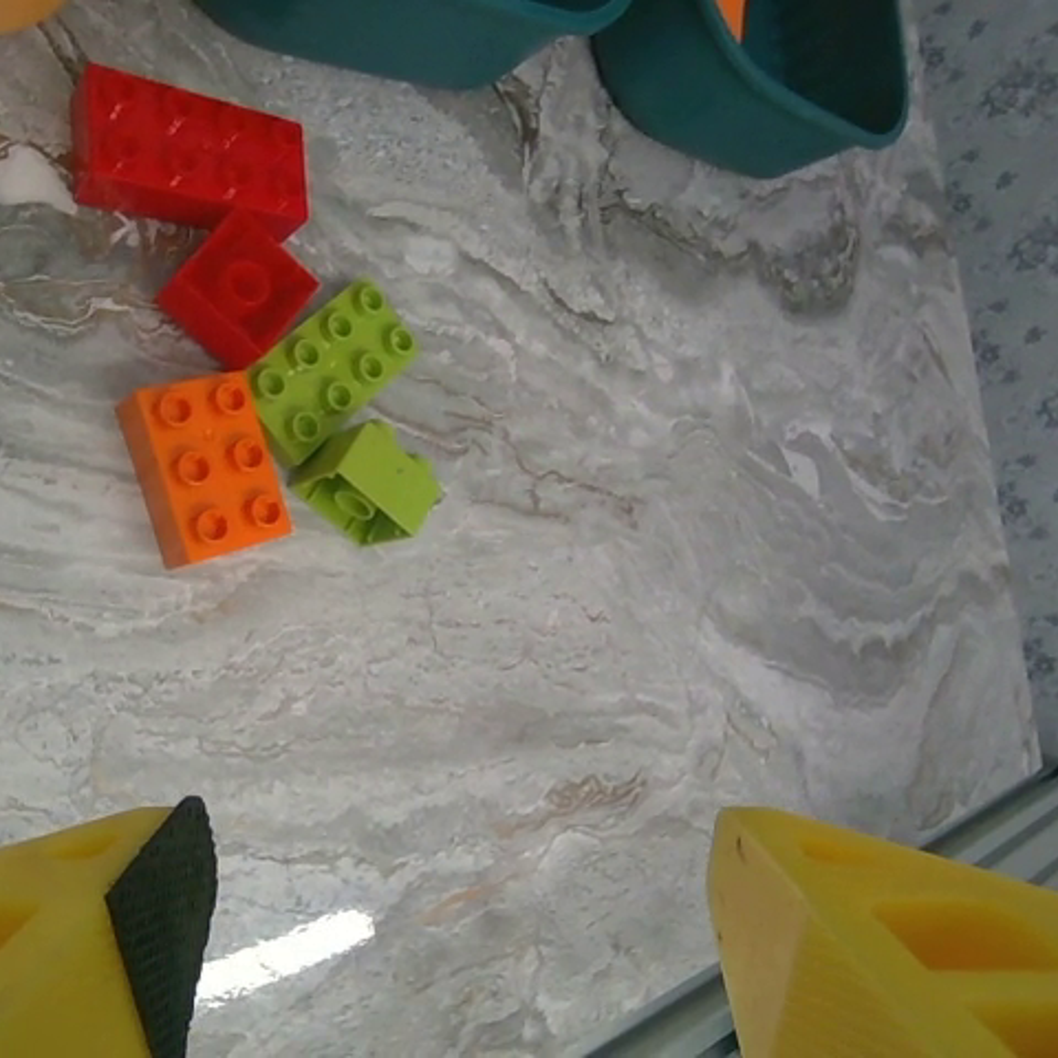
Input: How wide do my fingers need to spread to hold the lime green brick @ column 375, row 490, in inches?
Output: 1.5 in
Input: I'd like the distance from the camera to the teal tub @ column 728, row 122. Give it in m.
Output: 0.365 m
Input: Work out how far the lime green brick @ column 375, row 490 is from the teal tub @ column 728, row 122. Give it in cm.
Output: 24.4 cm
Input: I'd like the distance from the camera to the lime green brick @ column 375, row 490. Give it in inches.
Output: 9.7 in
